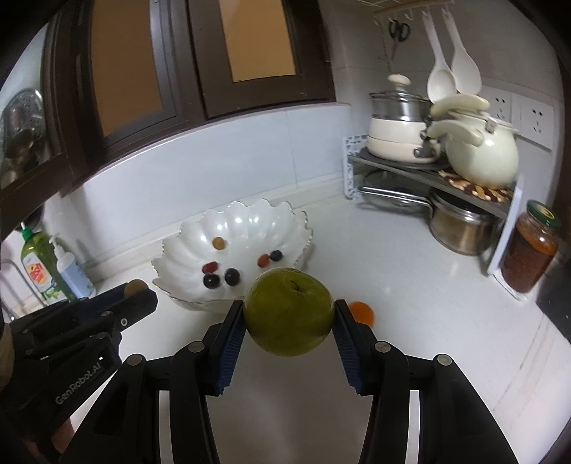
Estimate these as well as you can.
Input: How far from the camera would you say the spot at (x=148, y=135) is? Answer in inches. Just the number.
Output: 17.4
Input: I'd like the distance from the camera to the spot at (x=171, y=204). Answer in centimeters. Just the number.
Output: 44.2
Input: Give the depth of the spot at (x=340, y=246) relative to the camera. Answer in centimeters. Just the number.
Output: 40.4
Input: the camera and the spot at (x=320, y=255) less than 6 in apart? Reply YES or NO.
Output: NO.
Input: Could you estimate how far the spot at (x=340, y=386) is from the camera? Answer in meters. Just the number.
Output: 0.202
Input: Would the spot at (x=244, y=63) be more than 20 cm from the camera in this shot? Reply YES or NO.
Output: YES.
